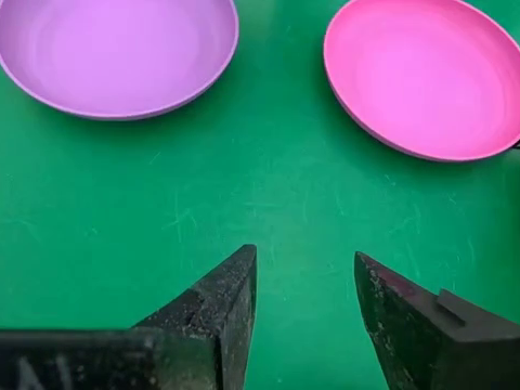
(1) To back away from the pink plate at column 428, row 66, should the gripper move toward the left or right side of the image?
(1) right
(2) left
Solution: (2)
(2) To put the purple plate at column 112, row 60 dead centre, is aiming the camera a bit more to the right the correct fix?
(1) no
(2) yes
Solution: (1)
